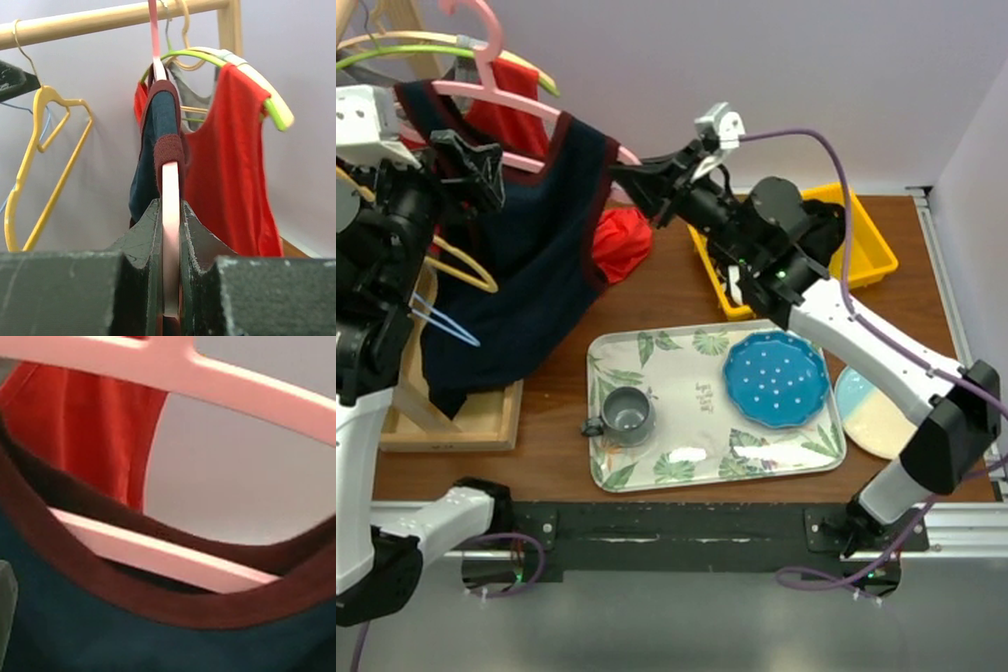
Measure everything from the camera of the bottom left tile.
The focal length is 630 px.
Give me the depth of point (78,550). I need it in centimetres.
26.8 cm
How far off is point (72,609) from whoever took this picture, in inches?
10.9 in
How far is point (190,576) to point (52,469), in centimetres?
7.5 cm
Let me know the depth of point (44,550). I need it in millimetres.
270 mm
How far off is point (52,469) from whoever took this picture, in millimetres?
276 mm
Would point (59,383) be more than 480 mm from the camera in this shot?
no
